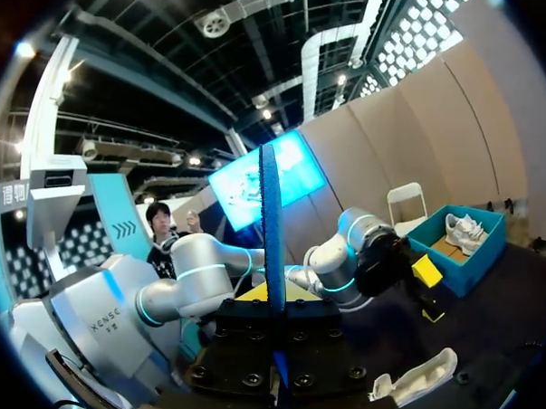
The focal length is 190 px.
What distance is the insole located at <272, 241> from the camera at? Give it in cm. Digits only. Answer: 7.7
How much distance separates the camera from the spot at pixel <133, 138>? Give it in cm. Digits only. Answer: 376.8
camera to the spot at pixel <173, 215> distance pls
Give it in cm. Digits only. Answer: 277.5
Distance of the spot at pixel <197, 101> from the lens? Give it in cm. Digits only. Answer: 431.6
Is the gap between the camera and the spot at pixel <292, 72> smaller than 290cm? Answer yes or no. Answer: no
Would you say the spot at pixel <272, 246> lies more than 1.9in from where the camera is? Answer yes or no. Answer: yes
